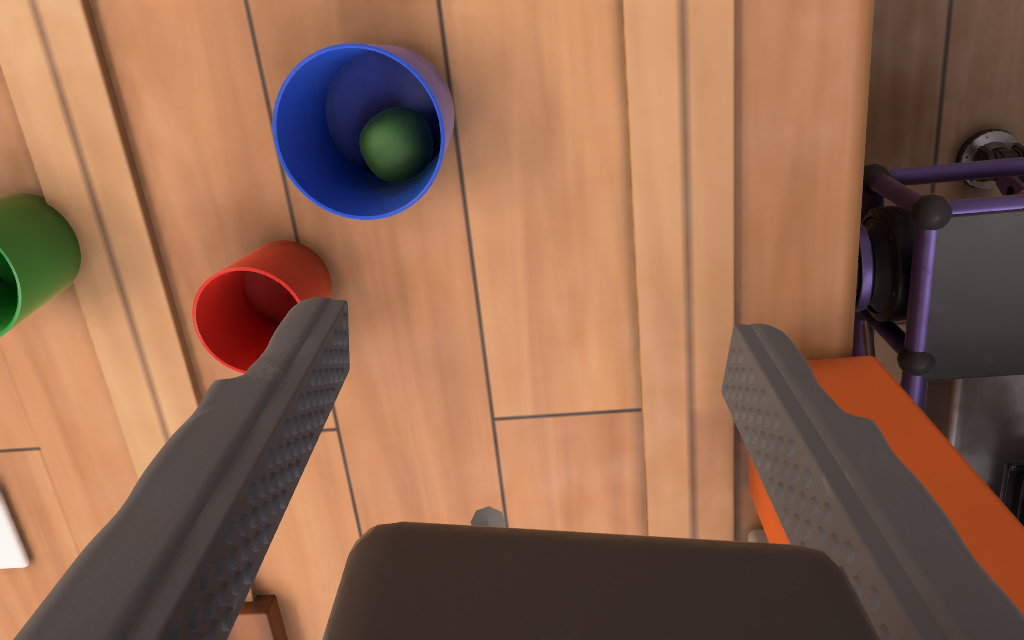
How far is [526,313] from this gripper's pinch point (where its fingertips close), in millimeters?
337

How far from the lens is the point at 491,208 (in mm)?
481

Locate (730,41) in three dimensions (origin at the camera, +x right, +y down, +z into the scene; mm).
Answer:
(119, -152, 429)

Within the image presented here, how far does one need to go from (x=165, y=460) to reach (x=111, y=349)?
0.470 meters

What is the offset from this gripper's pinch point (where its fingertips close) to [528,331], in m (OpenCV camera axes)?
(0.005, 0.002, 0.342)

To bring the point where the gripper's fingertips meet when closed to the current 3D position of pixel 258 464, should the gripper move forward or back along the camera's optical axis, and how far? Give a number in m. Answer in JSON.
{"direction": "back", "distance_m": 0.058}

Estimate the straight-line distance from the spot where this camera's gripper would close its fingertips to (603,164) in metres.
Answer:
0.318

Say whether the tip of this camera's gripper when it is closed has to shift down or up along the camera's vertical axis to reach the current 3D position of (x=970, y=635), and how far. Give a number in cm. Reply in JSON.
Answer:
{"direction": "down", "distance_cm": 2.9}

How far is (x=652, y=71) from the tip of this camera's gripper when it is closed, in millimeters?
314

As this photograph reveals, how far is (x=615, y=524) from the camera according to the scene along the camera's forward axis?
0.564 m

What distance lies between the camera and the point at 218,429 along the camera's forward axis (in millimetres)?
115

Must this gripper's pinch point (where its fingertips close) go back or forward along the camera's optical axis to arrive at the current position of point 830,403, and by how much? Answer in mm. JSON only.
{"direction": "back", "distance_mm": 34}

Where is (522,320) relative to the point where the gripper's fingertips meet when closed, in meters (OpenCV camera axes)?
(0.001, -0.005, 0.339)

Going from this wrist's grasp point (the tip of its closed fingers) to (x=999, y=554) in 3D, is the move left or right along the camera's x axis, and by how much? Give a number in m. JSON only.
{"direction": "right", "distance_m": 0.195}

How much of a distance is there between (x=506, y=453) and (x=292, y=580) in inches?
7.96

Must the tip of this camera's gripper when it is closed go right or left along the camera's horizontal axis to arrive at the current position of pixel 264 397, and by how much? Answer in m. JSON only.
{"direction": "left", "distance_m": 0.045}

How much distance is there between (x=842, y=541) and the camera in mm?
107

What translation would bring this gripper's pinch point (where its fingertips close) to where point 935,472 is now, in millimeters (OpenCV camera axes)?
(199, 68, 211)

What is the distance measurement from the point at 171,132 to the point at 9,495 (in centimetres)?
31.6

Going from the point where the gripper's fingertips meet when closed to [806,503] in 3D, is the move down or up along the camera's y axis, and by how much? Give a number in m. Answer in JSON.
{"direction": "down", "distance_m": 0.022}
